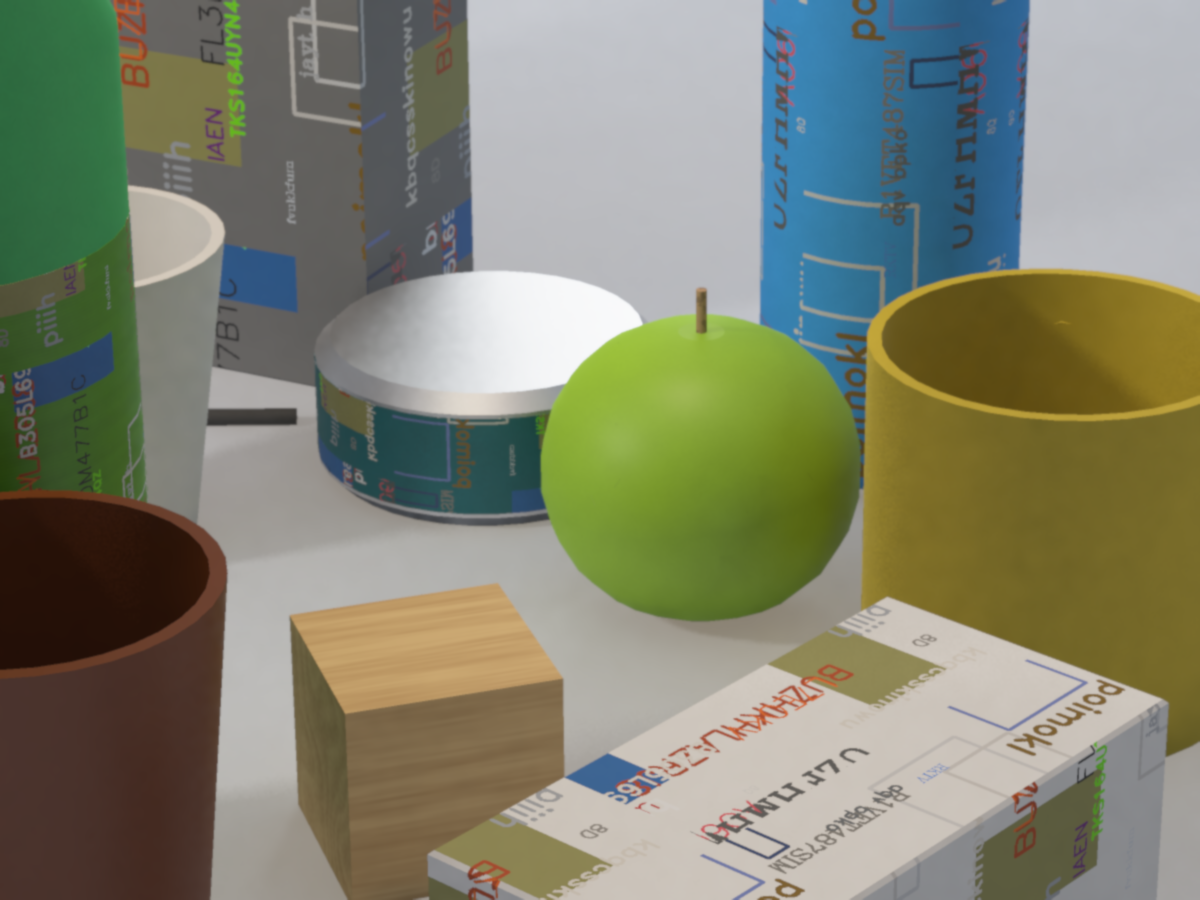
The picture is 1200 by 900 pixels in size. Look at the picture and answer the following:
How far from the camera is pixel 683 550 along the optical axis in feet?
2.770

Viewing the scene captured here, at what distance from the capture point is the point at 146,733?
0.634 m

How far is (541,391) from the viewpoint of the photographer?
913mm

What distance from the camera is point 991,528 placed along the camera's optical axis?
795mm

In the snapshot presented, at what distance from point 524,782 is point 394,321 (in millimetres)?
212

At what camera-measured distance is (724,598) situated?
0.855 m

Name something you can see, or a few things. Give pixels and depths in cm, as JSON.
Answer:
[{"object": "mug", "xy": [1043, 489], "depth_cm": 78.8}]

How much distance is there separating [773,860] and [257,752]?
20.9 centimetres

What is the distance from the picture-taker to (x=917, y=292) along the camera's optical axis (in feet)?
2.768

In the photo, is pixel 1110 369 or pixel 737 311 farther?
pixel 737 311

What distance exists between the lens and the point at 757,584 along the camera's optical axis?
0.853 metres

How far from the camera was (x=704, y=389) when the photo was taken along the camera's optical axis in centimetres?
84.5

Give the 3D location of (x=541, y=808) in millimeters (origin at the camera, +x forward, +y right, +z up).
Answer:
(660, -10, -62)

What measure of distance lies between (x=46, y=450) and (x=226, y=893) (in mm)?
126

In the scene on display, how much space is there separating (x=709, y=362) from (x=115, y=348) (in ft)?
0.623

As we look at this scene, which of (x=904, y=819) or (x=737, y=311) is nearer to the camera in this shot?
(x=904, y=819)

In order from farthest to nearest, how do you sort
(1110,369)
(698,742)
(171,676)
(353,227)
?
(353,227) → (1110,369) → (698,742) → (171,676)

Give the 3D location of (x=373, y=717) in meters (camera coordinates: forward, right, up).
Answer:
(0.750, -0.044, -0.052)
